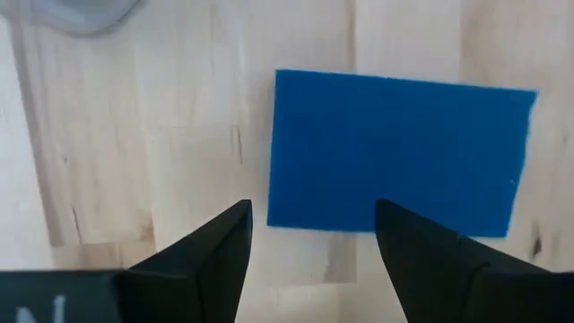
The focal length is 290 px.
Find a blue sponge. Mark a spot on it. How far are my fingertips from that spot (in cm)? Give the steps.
Where the fingertips would meet: pixel (316, 215), depth ≈ 11.0 cm
Blue sponge: pixel (415, 143), depth ≈ 12.0 cm
Ahead = object depth - fingertip depth = 12.0 - 11.0 = 1.0 cm
Right of the fingertips ≈ 4.2 cm
Down from the fingertips ≈ -2.8 cm
Total distance = sqrt(ahead^2 + right^2 + down^2) = sqrt(1.0^2 + 4.2^2 + (-2.8)^2) = 5.1 cm
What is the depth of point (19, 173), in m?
0.124
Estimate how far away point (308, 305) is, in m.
0.144
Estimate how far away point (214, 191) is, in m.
0.131
